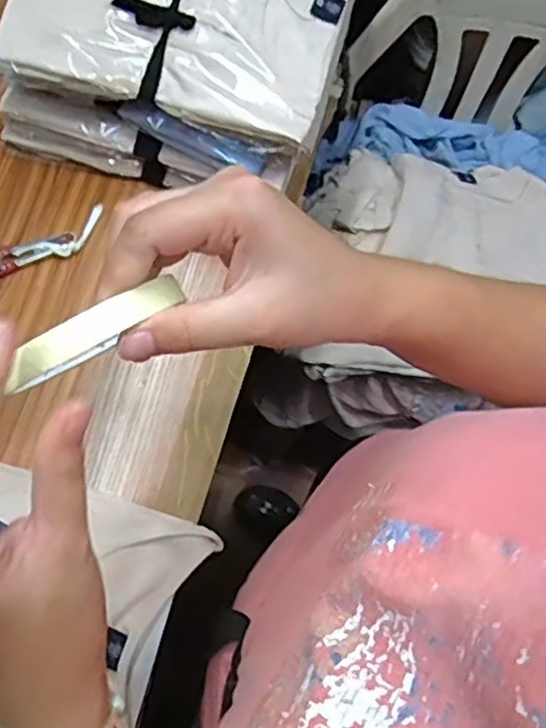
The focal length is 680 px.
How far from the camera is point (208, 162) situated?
56.3 cm

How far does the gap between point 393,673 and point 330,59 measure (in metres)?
0.455

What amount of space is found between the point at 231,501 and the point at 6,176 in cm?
97.7

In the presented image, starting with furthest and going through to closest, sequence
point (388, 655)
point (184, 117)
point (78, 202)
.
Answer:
point (78, 202) → point (184, 117) → point (388, 655)

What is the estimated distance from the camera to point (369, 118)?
1002 mm

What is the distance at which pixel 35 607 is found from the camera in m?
0.210

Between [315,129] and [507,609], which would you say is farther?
[315,129]

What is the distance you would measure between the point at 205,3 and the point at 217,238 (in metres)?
0.367

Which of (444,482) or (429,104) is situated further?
(429,104)

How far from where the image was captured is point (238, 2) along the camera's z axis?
0.533 meters

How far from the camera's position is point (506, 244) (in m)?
0.941

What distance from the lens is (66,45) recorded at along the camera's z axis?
1.680ft

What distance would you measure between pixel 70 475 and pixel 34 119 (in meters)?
0.454

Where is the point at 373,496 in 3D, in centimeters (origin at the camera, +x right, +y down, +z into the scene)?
(4.3, 5.9, 30.5)

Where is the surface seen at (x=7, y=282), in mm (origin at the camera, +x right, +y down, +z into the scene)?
(-230, -70, 568)

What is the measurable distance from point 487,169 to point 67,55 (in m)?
0.679

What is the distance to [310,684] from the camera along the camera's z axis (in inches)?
9.96

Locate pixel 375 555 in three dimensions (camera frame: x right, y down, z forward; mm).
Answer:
(39, 76, 271)

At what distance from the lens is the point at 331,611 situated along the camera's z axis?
28.1cm

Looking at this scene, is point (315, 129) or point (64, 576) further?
point (315, 129)

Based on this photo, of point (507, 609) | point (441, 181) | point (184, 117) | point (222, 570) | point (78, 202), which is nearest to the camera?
point (507, 609)

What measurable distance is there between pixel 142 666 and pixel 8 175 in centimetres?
43.8

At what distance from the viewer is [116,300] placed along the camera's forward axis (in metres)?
0.242
